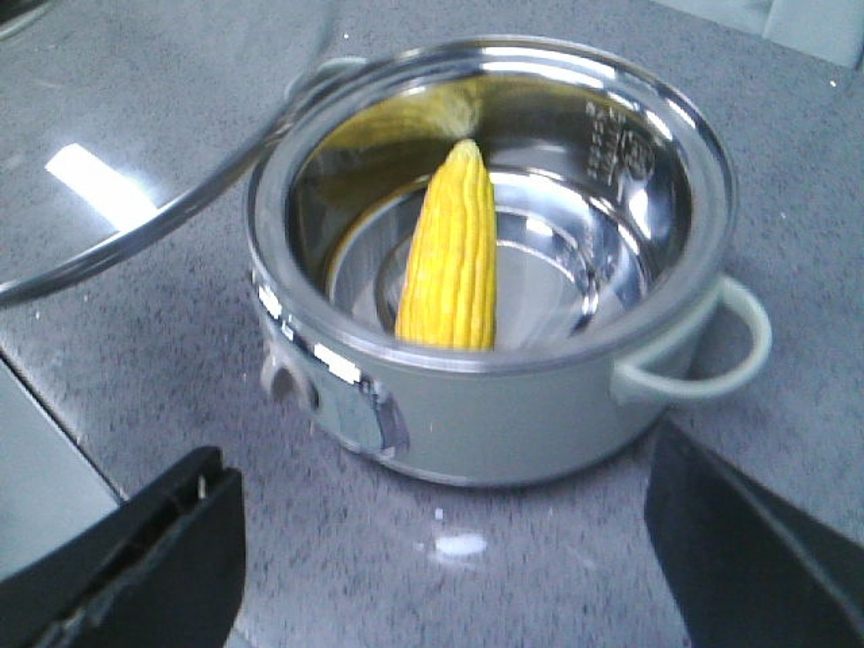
Query: After a horizontal flip of this frame, like a selfie preview, where would the pot at x=613, y=181 appear: right or left? Format: JSON
Result: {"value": "left"}
Query: Which way should the pot at x=613, y=181 be pushed to move it toward the nearest side edge of the photo, right or left? Format: JSON
Result: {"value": "right"}
